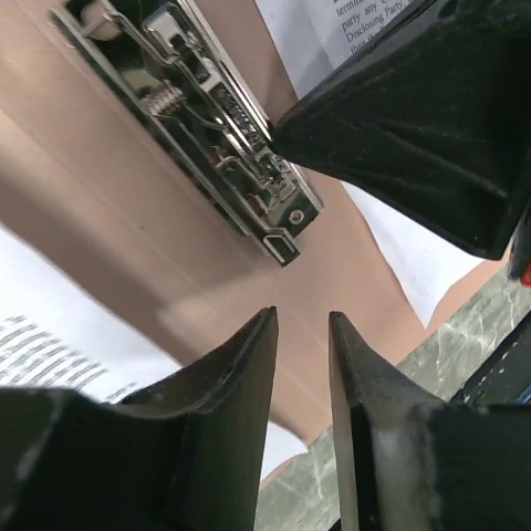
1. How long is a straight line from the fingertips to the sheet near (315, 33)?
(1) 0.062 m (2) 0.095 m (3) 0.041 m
(2)
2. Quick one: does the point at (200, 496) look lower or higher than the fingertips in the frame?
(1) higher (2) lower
(2)
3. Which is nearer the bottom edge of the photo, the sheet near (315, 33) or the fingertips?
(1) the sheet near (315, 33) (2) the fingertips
(2)
